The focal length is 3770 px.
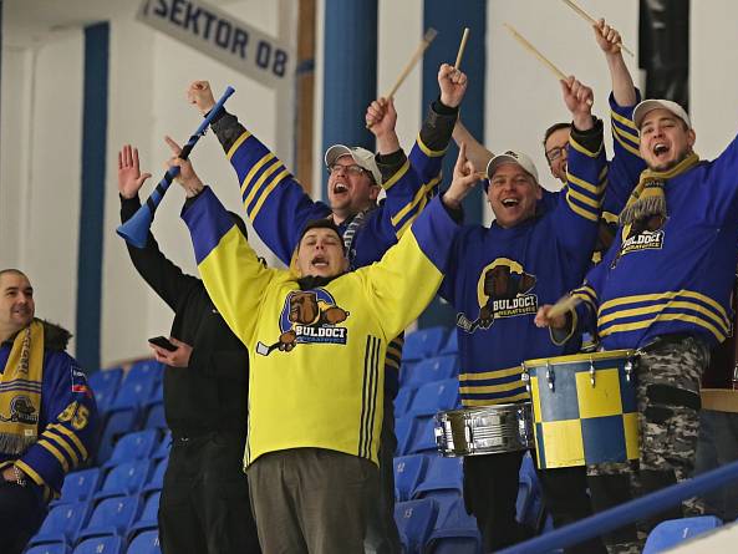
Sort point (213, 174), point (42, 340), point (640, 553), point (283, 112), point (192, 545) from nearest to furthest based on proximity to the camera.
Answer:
point (640, 553)
point (192, 545)
point (42, 340)
point (283, 112)
point (213, 174)

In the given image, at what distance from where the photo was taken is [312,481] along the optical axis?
12.5m

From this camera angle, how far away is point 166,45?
1255 inches

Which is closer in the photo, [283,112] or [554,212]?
[554,212]

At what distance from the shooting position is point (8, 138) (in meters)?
34.0

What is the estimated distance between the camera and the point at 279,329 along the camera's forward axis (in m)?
12.9

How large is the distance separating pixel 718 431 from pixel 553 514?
2.97 ft

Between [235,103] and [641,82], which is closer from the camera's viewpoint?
[641,82]

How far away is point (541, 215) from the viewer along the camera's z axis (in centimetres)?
1383

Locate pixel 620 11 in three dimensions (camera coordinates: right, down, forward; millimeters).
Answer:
(1602, -1690, 23989)

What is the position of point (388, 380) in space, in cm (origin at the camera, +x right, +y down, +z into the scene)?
(7, 38, 1403)

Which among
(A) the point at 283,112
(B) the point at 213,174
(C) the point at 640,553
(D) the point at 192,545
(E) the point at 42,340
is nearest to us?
(C) the point at 640,553

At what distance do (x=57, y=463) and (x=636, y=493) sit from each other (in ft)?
15.9

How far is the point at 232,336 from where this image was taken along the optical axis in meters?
14.1

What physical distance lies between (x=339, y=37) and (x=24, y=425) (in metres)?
6.64

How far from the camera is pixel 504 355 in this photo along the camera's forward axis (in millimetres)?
13395

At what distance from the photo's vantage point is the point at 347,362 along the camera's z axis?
12.7m

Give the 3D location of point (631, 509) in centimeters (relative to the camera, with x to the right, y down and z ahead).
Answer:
(67, 59, 956)

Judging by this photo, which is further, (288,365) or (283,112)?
(283,112)

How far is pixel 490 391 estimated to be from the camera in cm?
1345

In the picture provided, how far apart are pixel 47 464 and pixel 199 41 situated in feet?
22.6

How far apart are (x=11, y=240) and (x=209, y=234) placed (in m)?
20.5

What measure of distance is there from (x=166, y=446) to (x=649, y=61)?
413cm
